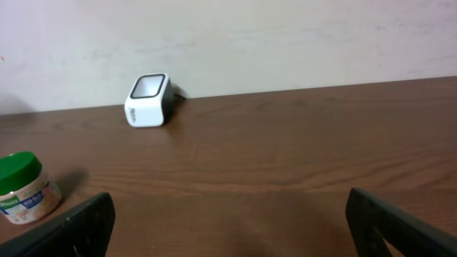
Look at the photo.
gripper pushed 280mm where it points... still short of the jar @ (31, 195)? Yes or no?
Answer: no
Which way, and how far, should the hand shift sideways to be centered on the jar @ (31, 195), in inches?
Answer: left by 10.3in
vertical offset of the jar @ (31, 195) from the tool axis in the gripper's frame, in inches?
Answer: down by 5.4in
